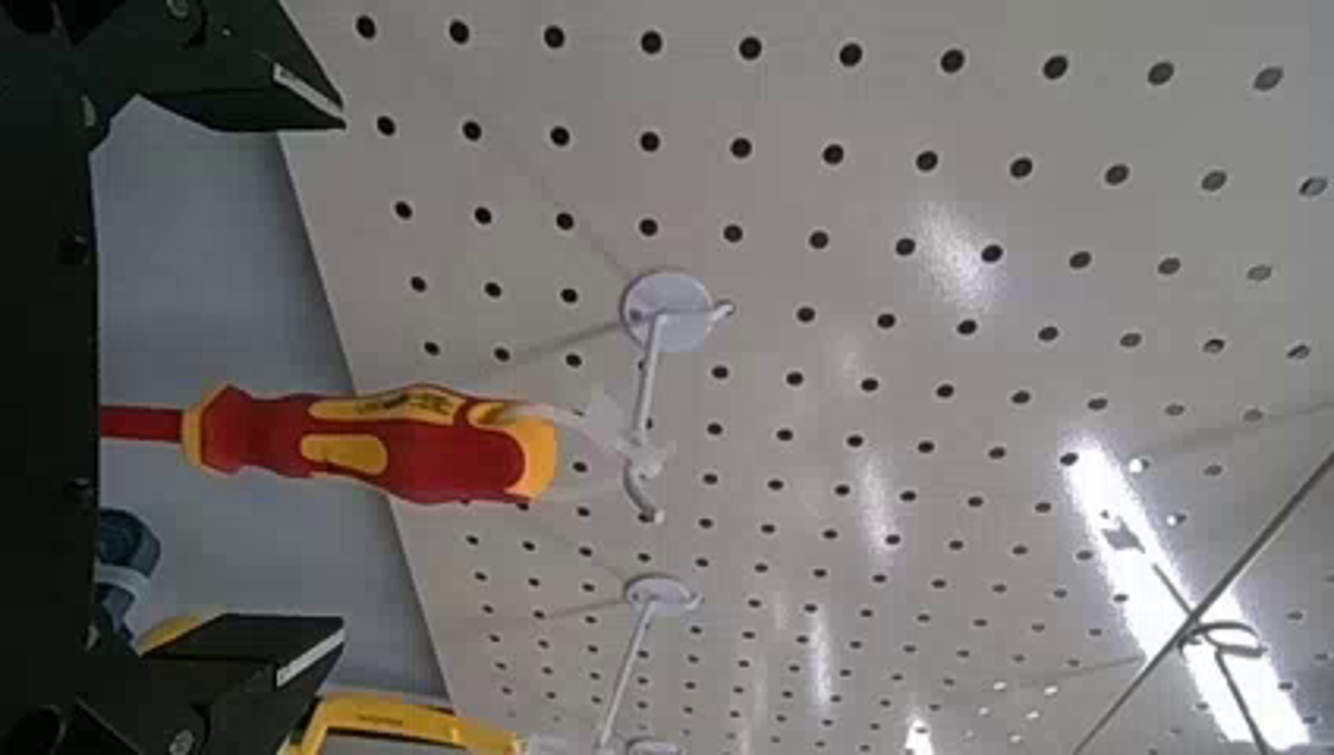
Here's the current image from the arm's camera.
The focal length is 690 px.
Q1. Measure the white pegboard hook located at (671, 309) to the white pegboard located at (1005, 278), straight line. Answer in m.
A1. 0.115

